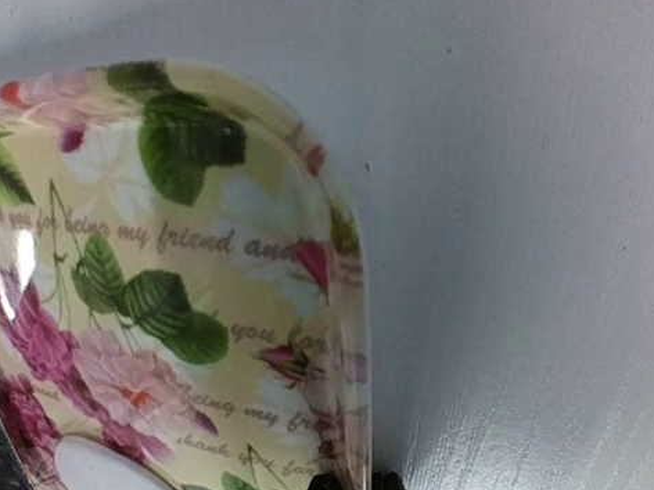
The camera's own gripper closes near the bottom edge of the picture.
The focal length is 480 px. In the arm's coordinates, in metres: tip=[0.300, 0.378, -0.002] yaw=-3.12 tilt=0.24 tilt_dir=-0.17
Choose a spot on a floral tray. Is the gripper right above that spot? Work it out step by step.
Floral tray: pixel (147, 280)
Spot straight below the gripper: (376, 484)
Offset right in the image ≈ -0.042 m
Offset up in the image ≈ 0.048 m
Image right, in the arm's axes = (cos(yaw), sin(yaw)) = (cos(-3.12), sin(-3.12)) = (-1.000, -0.022)
Image up, in the arm's axes = (-sin(yaw), cos(yaw)) = (0.022, -1.000)
Move = offset right * image right + offset up * image up = -0.042 * (-1.000, -0.022) + 0.048 * (0.022, -1.000) = (0.043, -0.047) m
Goal = tip + move = (0.300, 0.378) + (0.043, -0.047) = (0.343, 0.331) m
Length of the move = sqrt(0.043^2 + (-0.047)^2) = 0.064 m
Lined up (within 0.02 m)? 0.064 >= 0.02, so no
